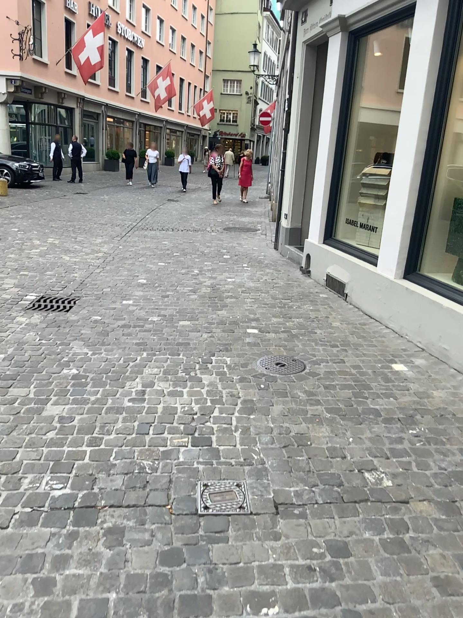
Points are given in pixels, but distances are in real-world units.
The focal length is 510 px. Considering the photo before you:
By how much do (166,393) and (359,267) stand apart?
8.32 feet

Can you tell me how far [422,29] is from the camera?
377 cm

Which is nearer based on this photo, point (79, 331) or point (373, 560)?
point (373, 560)

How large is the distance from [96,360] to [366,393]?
1.77 metres

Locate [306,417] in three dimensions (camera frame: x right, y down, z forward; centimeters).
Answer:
(41, 63, 278)

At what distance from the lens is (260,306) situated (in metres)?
4.84

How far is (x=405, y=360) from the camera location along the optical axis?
3688 mm

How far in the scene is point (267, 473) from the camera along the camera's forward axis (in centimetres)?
227

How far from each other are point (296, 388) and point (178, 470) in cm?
110

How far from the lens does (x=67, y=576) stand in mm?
1672

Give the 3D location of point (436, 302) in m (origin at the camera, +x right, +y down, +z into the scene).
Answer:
(1.52, 0.00, 3.79)

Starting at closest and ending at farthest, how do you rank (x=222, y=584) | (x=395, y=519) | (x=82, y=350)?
(x=222, y=584)
(x=395, y=519)
(x=82, y=350)

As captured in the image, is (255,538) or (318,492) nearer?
(255,538)

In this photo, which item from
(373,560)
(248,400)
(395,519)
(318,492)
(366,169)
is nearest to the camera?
(373,560)

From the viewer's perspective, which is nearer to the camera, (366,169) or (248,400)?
(248,400)

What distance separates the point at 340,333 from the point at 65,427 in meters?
2.40

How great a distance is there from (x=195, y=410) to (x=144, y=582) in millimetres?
1196

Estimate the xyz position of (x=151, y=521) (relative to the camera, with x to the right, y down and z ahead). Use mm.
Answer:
(-298, 828, 1938)

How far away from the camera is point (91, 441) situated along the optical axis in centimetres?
245

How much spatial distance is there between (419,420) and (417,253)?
194 centimetres

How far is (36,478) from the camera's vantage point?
7.11 ft

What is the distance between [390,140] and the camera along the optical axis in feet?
14.3

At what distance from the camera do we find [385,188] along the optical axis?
4414 millimetres
